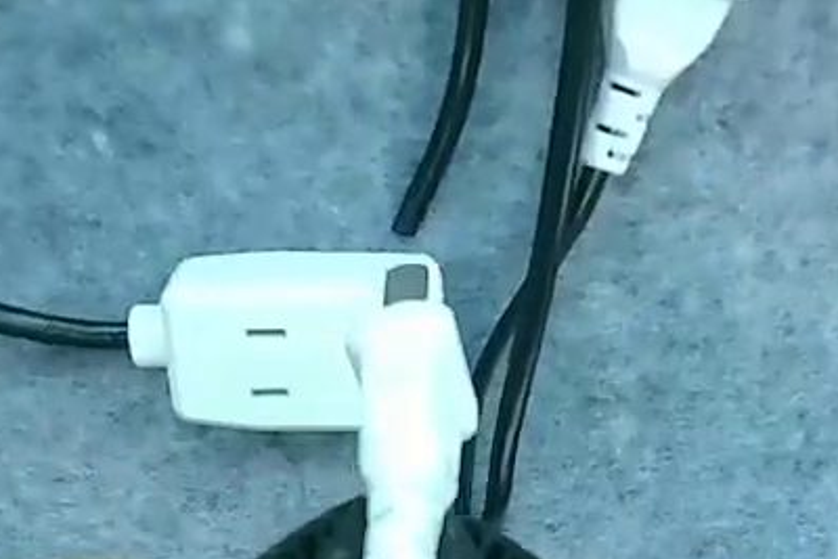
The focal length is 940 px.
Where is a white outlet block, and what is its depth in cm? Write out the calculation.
Position in the image: (277, 342)
Edge pixels: (285, 252), (285, 430)
Size in the image = 430 - 252 = 178 px
True size ~ 3.2 cm
Depth = focal length * true size / size in the image = 940 * 3.2 / 178 = 16.9 cm
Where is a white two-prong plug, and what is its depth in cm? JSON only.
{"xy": [413, 417], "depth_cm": 12.4}
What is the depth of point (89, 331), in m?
0.173
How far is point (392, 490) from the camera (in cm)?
12.2
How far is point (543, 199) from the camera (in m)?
0.162
